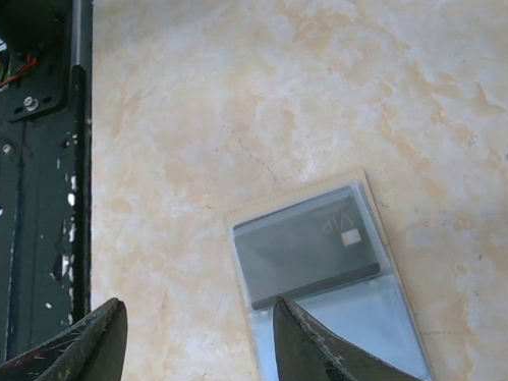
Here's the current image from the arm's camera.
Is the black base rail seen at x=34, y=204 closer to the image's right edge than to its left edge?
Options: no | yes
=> no
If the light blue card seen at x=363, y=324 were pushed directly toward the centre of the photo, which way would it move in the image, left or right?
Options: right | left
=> left
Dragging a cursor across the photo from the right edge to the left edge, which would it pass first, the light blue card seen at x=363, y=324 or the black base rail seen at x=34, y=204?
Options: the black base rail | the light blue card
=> the light blue card
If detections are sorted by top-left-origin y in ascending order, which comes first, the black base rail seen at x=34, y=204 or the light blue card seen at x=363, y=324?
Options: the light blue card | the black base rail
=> the black base rail
